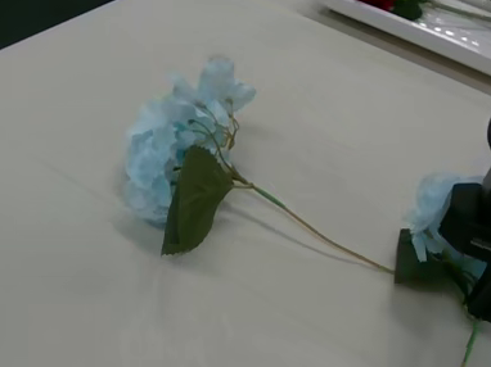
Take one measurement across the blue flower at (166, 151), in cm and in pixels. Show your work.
Actual size ~ 14.7 cm
Endpoints: (125, 198), (234, 75)
Size in pixels = sqrt((234 - 125)**2 + (198 - 75)**2) = 164 px
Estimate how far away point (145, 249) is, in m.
0.411
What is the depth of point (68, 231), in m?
0.410
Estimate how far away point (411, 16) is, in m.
0.777
